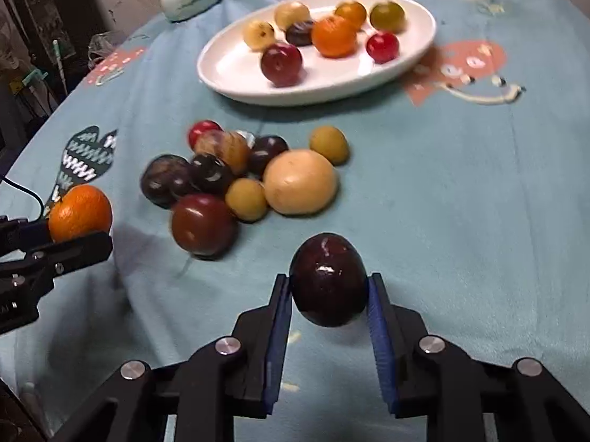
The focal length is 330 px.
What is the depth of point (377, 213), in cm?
19.6
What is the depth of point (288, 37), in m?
0.339
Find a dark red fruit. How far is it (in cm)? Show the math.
Position in the image: (328, 279)
Endpoints: (313, 236), (342, 324)
Size in pixels = √((342 − 313)² + (324 − 236)²) = 93 px
Physical size ≈ 3.5 cm
Depth = focal length × physical size ÷ size in pixels = 330 × 3.5 ÷ 93 = 12.4 cm
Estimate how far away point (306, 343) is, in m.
0.155
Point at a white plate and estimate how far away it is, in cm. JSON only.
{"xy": [227, 66], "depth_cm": 33.6}
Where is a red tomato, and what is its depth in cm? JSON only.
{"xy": [384, 47], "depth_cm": 27.5}
